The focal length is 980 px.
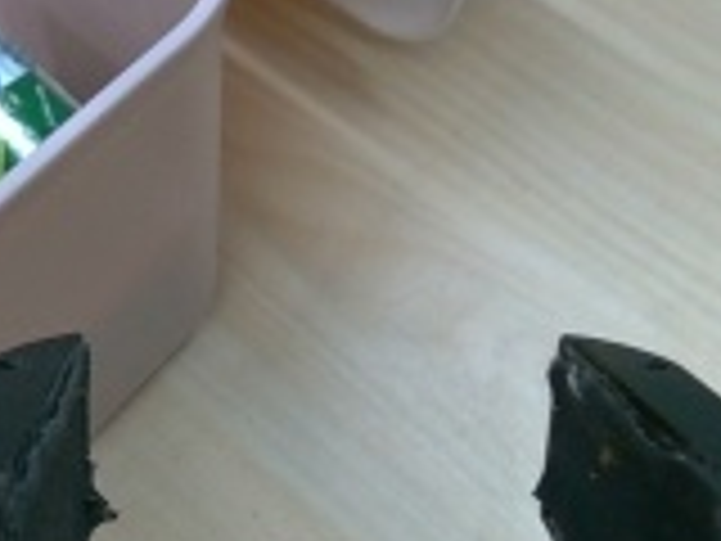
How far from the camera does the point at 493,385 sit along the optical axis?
26.0cm

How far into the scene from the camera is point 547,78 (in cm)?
30.5

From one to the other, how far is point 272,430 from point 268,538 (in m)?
0.03

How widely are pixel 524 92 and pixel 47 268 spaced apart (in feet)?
0.61

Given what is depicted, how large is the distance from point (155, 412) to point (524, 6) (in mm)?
170

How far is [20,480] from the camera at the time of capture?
74mm

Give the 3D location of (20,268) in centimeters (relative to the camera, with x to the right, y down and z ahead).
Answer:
(-5.2, 0.0, 14.4)

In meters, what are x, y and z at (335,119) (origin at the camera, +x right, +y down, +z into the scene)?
(-0.008, -0.043, 0.290)

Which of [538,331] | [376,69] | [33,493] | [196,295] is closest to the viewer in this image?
[33,493]

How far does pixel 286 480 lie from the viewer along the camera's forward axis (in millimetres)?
242

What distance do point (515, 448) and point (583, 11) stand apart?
5.61 inches

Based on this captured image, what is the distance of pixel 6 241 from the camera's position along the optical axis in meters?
0.14

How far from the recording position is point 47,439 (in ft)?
0.27

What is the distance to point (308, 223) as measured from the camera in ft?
0.90

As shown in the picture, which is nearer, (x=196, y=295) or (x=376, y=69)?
(x=196, y=295)

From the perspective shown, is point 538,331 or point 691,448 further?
point 538,331

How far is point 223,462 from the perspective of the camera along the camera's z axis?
24.2 centimetres

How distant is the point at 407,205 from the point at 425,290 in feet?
0.09

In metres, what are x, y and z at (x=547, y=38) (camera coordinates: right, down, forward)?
(0.055, -0.069, 0.311)

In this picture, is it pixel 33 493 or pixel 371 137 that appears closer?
pixel 33 493

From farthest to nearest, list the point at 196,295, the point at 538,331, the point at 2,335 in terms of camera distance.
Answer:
1. the point at 538,331
2. the point at 196,295
3. the point at 2,335

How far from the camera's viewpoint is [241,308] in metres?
0.26
